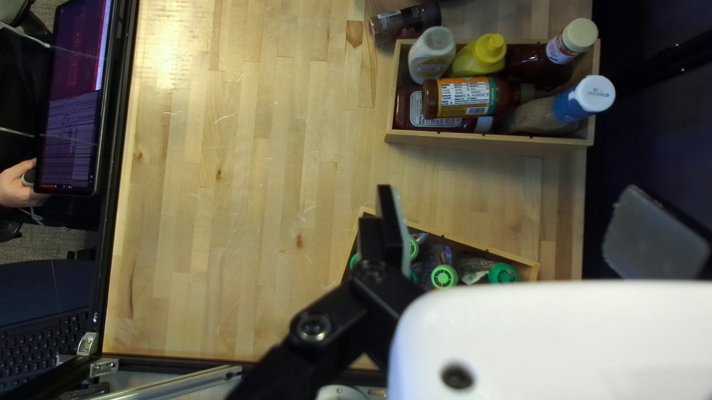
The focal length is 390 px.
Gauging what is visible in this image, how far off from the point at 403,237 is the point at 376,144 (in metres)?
0.526

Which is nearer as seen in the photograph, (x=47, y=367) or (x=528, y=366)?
(x=528, y=366)

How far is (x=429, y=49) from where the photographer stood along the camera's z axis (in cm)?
50.4

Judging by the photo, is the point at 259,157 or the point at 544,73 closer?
the point at 544,73

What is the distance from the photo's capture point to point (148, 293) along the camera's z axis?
0.632 m

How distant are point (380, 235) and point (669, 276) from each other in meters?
0.093

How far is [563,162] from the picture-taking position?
639 mm

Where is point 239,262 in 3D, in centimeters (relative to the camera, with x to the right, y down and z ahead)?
(-17.7, 11.2, 63.4)

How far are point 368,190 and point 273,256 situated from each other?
18.8 centimetres

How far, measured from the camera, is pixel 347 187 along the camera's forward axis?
0.640 meters

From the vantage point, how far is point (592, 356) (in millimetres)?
70

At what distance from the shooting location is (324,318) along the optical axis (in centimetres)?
10.4

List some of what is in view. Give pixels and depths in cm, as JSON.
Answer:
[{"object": "monitor", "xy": [74, 96], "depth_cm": 67.6}, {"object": "keyboard", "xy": [44, 340], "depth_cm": 80.1}]

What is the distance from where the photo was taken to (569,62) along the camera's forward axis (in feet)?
1.594

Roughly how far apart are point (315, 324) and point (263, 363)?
0.052 ft

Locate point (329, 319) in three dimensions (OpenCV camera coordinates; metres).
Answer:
(-0.005, 0.034, 0.104)

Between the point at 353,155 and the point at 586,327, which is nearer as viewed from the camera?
the point at 586,327

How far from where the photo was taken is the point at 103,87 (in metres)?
0.636
